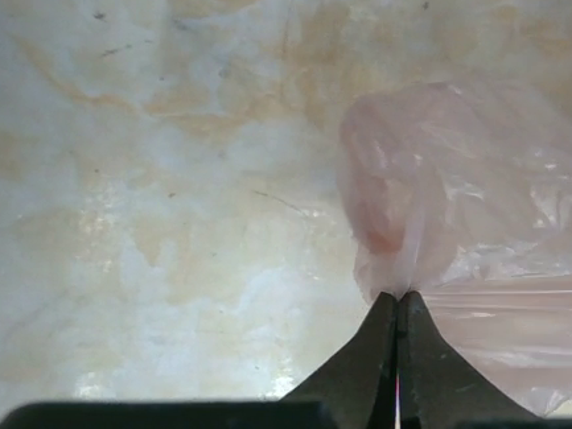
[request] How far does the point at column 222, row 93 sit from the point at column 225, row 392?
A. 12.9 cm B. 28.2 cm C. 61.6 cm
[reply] A. 12.9 cm
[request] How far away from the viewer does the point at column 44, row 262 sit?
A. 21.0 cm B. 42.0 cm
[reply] A. 21.0 cm
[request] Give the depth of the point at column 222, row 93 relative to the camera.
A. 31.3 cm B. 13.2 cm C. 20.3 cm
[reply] C. 20.3 cm
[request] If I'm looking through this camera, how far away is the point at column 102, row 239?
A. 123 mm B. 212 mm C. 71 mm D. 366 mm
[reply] B. 212 mm
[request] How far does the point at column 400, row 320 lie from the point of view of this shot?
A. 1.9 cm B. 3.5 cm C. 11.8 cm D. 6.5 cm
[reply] C. 11.8 cm
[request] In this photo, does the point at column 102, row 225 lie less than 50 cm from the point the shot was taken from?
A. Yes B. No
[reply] A. Yes
